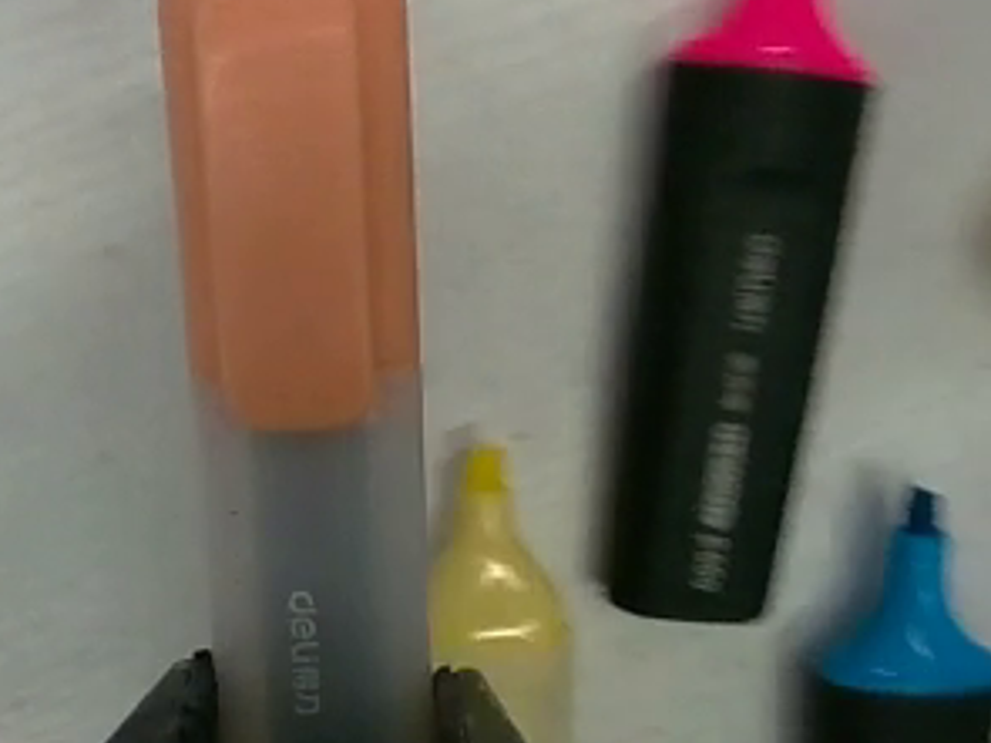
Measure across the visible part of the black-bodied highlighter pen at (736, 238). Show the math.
Actual span ~ 2.4 cm
Endpoints: (650, 221), (834, 258)
Span in the image = sqrt((834 - 650)**2 + (258 - 221)**2) = 188 px
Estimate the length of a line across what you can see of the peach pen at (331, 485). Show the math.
Actual span ~ 2.1 cm
Endpoints: (211, 493), (422, 480)
Span in the image = sqrt((422 - 211)**2 + (493 - 480)**2) = 211 px
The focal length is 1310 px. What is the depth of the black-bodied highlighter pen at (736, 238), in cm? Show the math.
Distance from the camera = focal length * actual span / span in the image = 1310 * 2.4 / 188 = 16.7 cm
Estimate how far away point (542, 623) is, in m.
0.176
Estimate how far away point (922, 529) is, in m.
0.180
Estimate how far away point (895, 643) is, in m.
0.181
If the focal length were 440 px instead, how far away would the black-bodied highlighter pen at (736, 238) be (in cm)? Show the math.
Distance from the camera = focal length * actual span / span in the image = 440 * 2.4 / 188 = 5.6 cm
